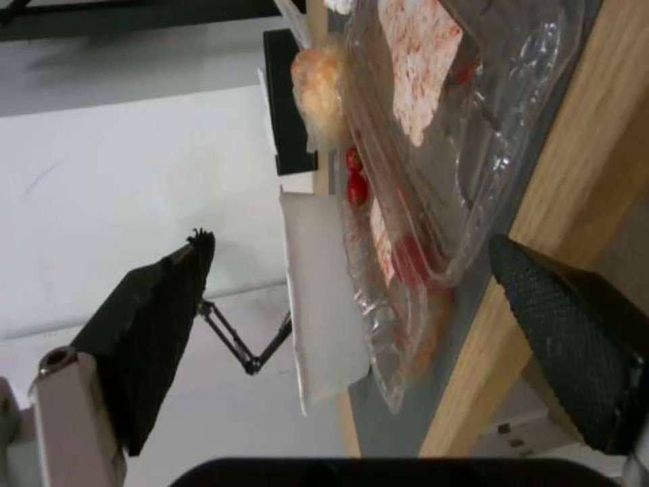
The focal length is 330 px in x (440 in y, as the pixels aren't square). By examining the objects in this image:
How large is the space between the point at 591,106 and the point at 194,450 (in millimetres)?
1306

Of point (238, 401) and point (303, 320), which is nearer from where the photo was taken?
point (303, 320)

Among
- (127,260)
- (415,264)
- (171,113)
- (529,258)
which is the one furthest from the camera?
(127,260)

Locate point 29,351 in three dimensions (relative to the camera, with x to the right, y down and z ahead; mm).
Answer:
(-929, 255, 1021)

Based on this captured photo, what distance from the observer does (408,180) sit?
0.215 m

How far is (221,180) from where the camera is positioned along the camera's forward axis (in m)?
0.897

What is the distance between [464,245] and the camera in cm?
15.9

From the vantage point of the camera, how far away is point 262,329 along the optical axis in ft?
4.017

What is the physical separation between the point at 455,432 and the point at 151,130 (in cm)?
80.9

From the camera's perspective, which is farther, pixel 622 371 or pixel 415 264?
pixel 415 264

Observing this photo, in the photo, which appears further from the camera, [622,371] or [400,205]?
[400,205]

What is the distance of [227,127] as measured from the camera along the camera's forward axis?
2.682ft

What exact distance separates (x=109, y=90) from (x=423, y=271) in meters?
0.837

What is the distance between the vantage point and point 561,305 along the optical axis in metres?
0.088

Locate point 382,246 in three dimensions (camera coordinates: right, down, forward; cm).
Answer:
(4.7, 0.2, 27.5)

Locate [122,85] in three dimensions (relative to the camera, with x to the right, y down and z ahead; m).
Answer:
(-0.478, -0.275, 0.763)

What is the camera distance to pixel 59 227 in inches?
33.51

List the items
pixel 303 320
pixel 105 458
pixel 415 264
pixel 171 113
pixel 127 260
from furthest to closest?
pixel 127 260 > pixel 171 113 > pixel 303 320 > pixel 415 264 > pixel 105 458

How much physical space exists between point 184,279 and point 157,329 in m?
0.018

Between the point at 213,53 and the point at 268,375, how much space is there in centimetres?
87.6

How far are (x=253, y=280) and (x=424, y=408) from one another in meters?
0.947

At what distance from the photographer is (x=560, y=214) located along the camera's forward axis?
11.3cm

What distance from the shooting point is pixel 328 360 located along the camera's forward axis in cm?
37.1
